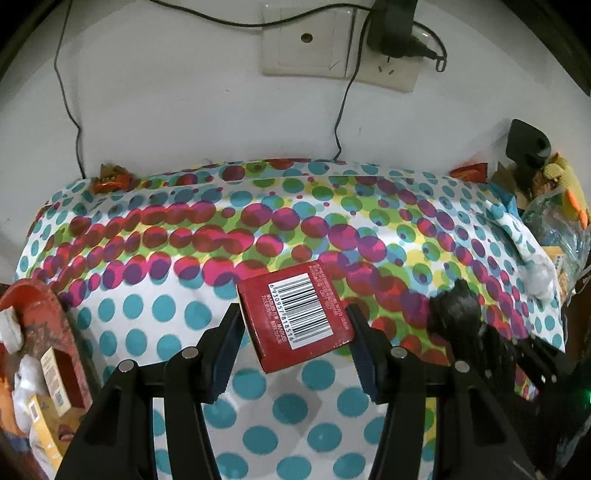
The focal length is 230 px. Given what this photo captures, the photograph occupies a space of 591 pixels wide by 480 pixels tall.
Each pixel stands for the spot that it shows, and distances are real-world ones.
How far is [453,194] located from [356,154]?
0.531 feet

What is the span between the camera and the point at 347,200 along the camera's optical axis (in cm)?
24.5

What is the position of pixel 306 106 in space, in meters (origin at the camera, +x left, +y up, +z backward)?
(-0.013, 0.160, -0.216)

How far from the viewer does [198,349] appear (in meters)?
0.077

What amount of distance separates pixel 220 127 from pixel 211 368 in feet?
0.821

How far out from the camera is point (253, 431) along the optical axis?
4.80 inches

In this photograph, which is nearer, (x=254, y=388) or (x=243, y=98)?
(x=254, y=388)

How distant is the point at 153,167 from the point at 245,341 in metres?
0.259

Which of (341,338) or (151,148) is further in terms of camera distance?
(151,148)

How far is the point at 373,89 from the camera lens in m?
0.196

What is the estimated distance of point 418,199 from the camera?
25.8cm

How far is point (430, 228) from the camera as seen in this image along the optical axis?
0.232 metres

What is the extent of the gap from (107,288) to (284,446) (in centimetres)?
21.3

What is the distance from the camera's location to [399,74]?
0.173m

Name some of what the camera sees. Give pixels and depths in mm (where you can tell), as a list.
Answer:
- red box (299, 314): 99 mm
- dotted cloth (148, 318): 160 mm
- black bag (456, 310): 140 mm
- red container (44, 332)

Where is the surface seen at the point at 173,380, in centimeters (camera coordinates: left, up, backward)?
(4.0, -4.2, -5.8)

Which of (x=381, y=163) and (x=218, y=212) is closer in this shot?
(x=218, y=212)

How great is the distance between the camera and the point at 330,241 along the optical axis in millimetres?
213
